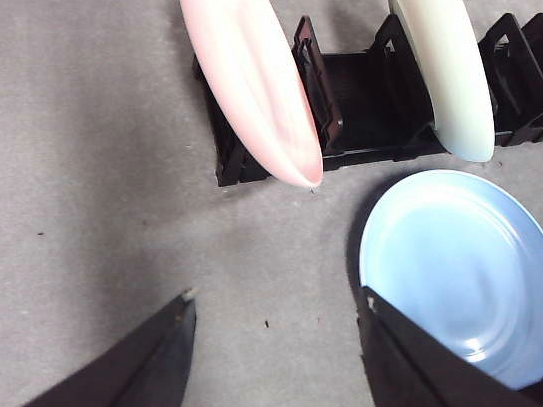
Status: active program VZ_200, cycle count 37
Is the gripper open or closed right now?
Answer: The gripper is open.
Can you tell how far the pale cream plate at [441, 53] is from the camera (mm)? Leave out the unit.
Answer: 297
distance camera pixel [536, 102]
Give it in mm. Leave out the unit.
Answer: 432
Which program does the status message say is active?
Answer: The active program is VZ_200.
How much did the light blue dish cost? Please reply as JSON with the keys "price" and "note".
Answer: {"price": null, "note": "The photo can't show what the light blue dish cost."}
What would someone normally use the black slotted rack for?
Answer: It is normally used to hold dishes upright.
